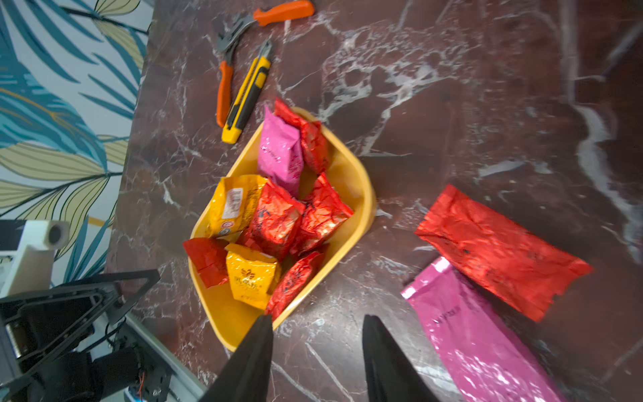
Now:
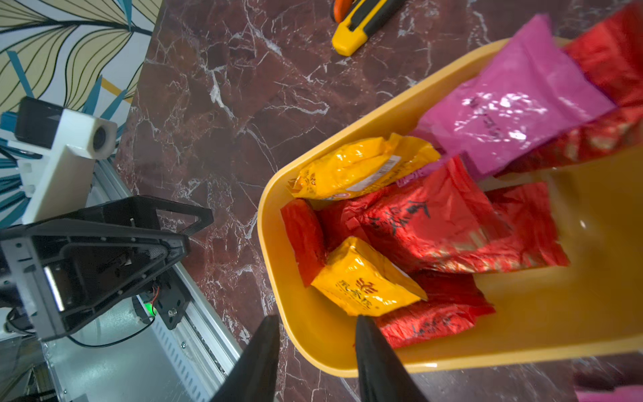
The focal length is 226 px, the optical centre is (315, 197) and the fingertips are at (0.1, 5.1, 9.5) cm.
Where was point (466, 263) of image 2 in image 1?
[313, 236]
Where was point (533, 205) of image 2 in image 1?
[325, 186]
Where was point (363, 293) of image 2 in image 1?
[249, 280]
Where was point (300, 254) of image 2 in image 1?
[202, 268]
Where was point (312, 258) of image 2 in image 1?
[214, 269]
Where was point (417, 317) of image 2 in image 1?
[283, 281]
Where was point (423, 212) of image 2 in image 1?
[267, 214]
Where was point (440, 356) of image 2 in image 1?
[298, 297]
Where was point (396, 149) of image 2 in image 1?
[230, 184]
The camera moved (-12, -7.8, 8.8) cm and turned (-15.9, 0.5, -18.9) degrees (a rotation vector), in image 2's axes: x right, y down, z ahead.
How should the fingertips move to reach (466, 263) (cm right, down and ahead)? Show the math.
Same point in image 1: (313, 236)
Lens distortion: small
With the camera's turn undone = (313, 236) rotated by (15.9, -0.5, 18.9) degrees = (309, 171)
Parallax in x = 309 - 466 = -157 px
Pixels from centre = 309 - 315 = -6 px
Depth = (focal length × move right - pixels from centre × move ahead) / parallax = (226 × (-12) - (-6) × 8.8) / (-157) = (-2712 - (-52.8)) / (-157) = -2659.2 / (-157) = 16.9 cm
Right of the camera ≈ 11.3 cm
Down from the camera ≈ 4.6 cm
From the fingertips = (right, down, depth) - fingertips = (11.3, 4.6, 16.9) - (0.1, 5.1, 9.5) = (11.2, -0.5, 7.4) cm
Is that point where the fingertips would close? no
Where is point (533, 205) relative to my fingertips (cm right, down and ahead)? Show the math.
Same point in image 1: (325, 186)
Lens distortion: small
With the camera's turn undone = (325, 186) rotated by (15.9, -0.5, 18.9) degrees = (337, 126)
Parallax in x = 337 - 533 = -196 px
Pixels from centre = 337 - 315 = 22 px
Depth = (focal length × move right - pixels from centre × move ahead) / parallax = (226 × (-12) - 22 × 8.8) / (-196) = (-2712 - 193.6) / (-196) = -2905.6 / (-196) = 14.8 cm
Right of the camera = (x - centre x) × depth / focal length = (533 - 315) × 14.8 / 226 = 14.3 cm
Down from the camera = (y - centre y) × depth / focal length = (205 - 197) × 14.8 / 226 = 0.5 cm
From the fingertips = (right, down, depth) - fingertips = (14.3, 0.5, 14.8) - (0.1, 5.1, 9.5) = (14.2, -4.6, 5.3) cm
Is that point where the fingertips would close? no
